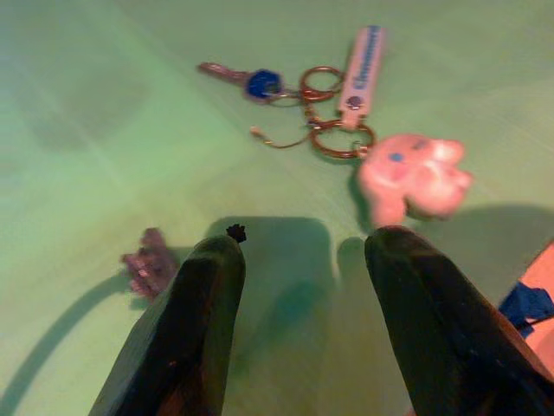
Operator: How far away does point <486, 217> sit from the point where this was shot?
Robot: About 149 millimetres
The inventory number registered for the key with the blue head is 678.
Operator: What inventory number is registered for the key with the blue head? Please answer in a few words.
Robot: Number 678
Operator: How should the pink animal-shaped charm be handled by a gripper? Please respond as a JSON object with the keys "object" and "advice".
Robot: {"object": "pink animal-shaped charm", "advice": "Grasp the body gently and lift slowly, as it is attached to other items by rings."}
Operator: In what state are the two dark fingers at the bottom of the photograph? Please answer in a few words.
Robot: Open and spread apart
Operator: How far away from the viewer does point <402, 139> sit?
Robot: About 132 millimetres
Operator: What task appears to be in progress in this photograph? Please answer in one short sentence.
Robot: A gripper appears to be approaching a set of keys in order to pick it up.
